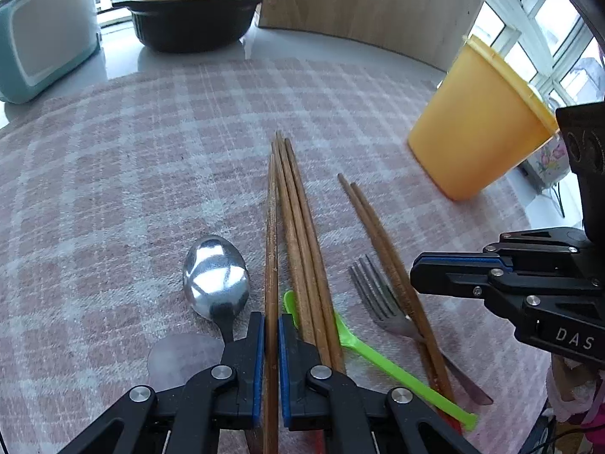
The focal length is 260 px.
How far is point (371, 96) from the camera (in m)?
0.25
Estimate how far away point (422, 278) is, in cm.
12.1
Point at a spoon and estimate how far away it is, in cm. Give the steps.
Pixel: (215, 268)
Edge pixels: (194, 310), (245, 262)
Size in the image = √((245 − 194)² + (310 − 262)²) = 70 px
Physical size ≈ 3.6 cm
Distance from the camera = focal length × physical size / size in the image = 260 × 3.6 / 70 = 13.4 cm
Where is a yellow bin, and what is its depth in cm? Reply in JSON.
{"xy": [470, 134], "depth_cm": 15.3}
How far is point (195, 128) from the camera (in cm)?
17.8
